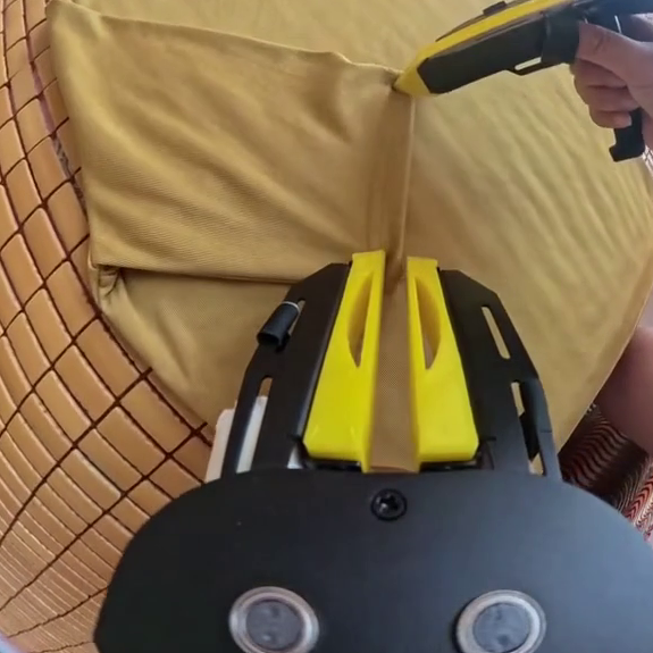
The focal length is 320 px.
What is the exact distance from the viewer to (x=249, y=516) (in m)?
0.055

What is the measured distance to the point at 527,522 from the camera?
0.045 meters

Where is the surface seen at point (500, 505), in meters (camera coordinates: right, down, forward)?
(0.028, 0.034, 0.048)

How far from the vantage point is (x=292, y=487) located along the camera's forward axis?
0.192 ft

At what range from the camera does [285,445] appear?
0.071m

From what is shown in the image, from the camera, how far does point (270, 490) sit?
2.31 inches

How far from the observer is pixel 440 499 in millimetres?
52

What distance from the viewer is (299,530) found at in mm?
53

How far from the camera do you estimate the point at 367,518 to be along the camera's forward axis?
0.052 meters

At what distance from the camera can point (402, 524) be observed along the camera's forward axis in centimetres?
5.0

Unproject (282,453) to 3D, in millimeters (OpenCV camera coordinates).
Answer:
(-10, 28, 70)
